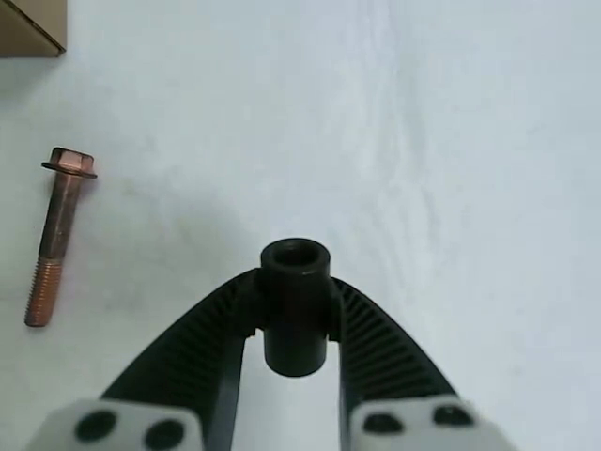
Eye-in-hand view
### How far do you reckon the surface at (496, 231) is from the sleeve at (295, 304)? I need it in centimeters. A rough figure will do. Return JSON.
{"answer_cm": 11}

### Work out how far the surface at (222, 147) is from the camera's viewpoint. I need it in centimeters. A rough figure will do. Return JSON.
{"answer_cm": 18}

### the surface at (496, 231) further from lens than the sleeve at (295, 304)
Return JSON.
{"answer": true}

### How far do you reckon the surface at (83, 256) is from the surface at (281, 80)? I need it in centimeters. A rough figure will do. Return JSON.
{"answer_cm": 11}

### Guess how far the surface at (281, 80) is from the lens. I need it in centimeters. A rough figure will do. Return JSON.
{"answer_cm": 19}

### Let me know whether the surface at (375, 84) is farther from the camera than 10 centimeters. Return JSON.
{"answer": true}

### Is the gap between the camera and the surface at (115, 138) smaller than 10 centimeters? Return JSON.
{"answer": false}

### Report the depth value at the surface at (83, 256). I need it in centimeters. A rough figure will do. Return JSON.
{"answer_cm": 18}

